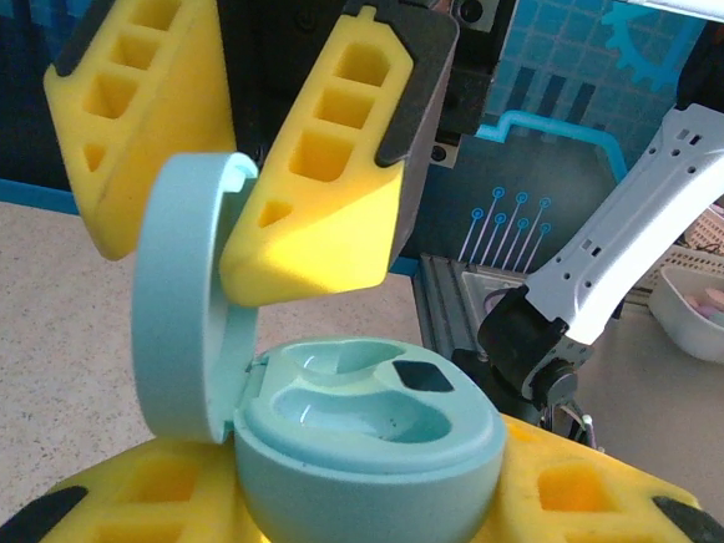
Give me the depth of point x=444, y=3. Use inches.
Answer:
approx. 4.2 inches
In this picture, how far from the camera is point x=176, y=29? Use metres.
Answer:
approx. 0.102 metres
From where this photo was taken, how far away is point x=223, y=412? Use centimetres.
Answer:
approx. 6.4 centimetres
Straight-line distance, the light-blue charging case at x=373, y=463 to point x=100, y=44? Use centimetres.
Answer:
approx. 10.2 centimetres
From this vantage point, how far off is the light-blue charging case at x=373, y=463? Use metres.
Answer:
approx. 0.053 metres
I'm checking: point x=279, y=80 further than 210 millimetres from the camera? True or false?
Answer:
false
